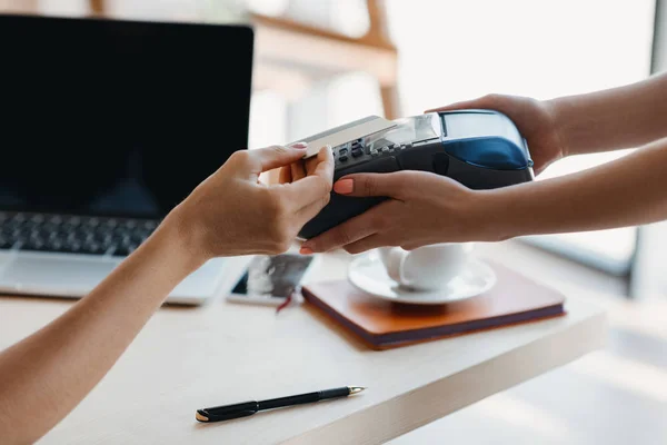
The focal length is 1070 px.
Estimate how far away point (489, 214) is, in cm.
87.0
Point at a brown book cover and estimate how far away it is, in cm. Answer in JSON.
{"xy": [437, 317], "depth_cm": 94.5}
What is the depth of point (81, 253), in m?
1.088
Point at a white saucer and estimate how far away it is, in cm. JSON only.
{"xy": [392, 292], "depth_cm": 97.7}
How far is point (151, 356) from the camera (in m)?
0.904
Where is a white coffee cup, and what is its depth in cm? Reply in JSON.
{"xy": [426, 264], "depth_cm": 95.3}
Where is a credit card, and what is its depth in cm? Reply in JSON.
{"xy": [345, 134], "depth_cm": 91.6}
